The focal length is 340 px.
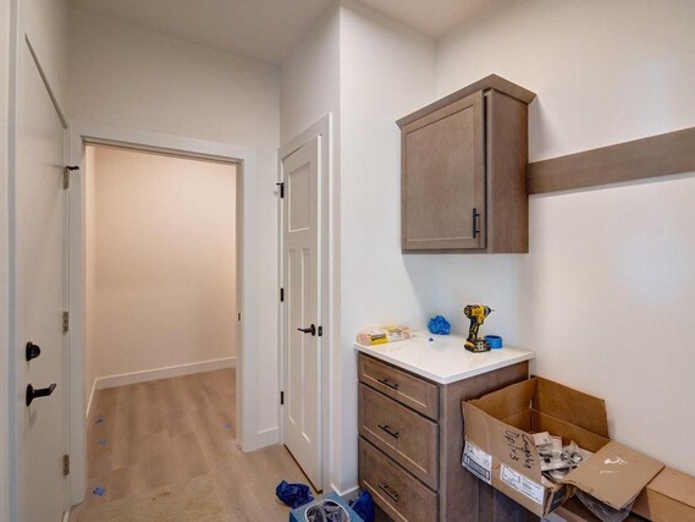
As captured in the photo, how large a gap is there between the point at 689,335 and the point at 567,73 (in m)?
1.21

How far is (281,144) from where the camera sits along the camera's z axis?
2.53 metres

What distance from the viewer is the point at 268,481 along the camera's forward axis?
2123 mm

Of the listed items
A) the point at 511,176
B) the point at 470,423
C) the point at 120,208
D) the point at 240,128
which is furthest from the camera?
the point at 120,208

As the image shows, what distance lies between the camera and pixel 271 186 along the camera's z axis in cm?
253

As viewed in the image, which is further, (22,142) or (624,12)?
(624,12)

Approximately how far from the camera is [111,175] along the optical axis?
3599 mm

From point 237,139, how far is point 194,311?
243 centimetres

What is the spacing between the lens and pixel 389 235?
6.54 feet

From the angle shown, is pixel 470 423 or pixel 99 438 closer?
pixel 470 423

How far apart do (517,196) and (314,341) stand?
1368 mm

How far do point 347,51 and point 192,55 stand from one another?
1.15 metres

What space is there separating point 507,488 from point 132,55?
2.98 m

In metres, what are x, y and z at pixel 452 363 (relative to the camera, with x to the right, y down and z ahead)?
(0.47, 0.46, 1.51)

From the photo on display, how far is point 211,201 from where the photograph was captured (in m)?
4.14

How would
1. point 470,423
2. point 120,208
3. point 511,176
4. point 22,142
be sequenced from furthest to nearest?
point 120,208 > point 511,176 > point 470,423 > point 22,142

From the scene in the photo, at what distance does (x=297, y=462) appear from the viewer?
7.53ft

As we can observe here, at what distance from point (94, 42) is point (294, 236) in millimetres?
1618

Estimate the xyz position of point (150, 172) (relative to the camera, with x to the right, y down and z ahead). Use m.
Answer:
(-2.16, -0.97, 3.78)

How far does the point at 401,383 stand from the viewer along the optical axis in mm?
1565

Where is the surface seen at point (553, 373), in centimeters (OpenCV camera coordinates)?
(98, 54, 159)

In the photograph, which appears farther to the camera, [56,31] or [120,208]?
[120,208]

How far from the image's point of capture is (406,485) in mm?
1532
